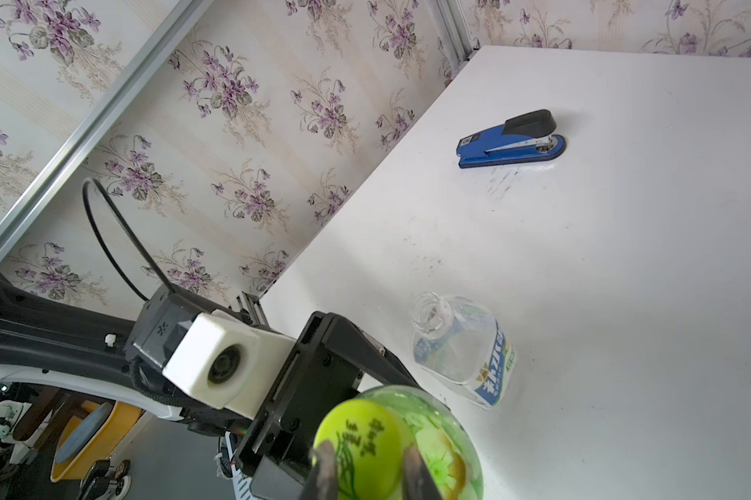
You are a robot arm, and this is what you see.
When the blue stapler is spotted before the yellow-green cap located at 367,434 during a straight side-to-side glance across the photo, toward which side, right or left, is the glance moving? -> left
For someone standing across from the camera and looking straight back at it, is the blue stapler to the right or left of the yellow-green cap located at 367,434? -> left
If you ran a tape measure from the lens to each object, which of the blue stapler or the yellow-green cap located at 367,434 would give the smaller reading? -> the yellow-green cap
